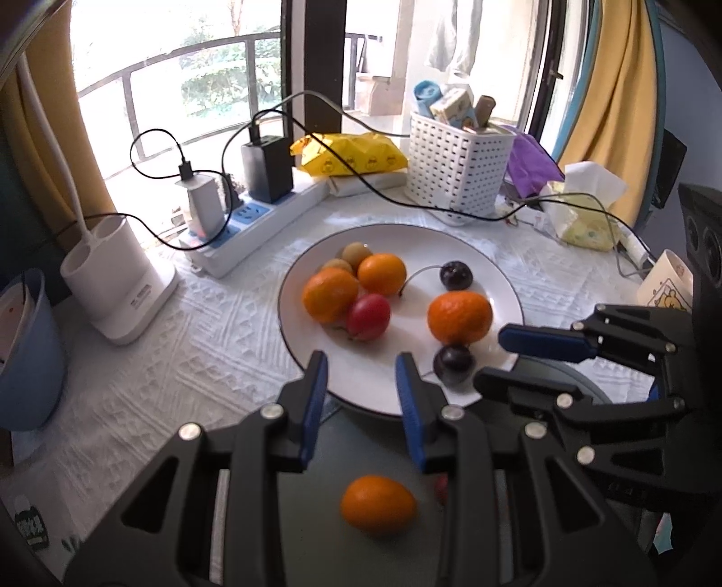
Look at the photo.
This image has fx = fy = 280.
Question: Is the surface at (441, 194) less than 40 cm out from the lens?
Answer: Yes.

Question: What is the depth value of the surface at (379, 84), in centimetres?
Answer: About 156.1 cm.

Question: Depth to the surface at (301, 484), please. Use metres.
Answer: About 0.127 m.

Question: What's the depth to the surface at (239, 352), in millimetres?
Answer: About 186 mm.

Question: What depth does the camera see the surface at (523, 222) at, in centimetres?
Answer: About 31.8 cm.

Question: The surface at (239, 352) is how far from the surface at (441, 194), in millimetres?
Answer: About 257 mm.

